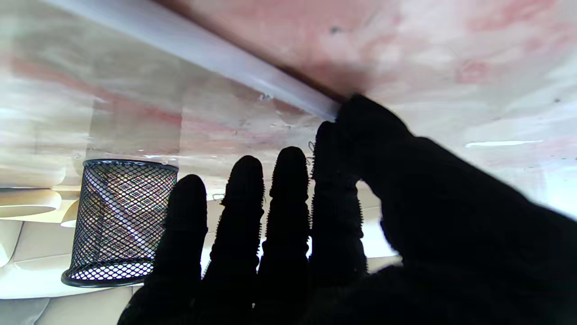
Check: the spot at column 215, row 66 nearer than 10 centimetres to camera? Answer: Yep
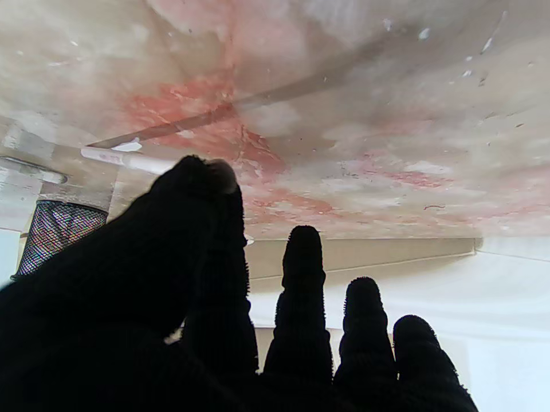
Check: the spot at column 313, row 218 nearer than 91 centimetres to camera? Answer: Yep
